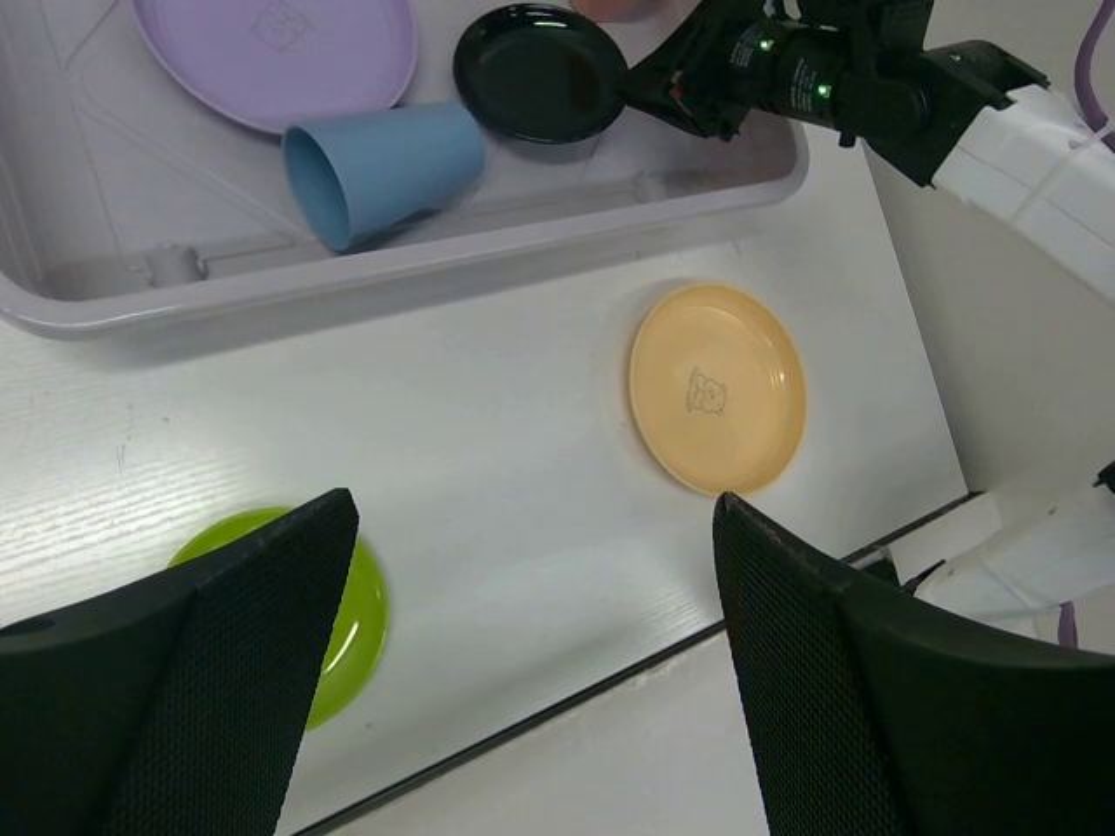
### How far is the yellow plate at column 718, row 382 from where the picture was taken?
64.9cm

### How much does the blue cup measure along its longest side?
14.2cm

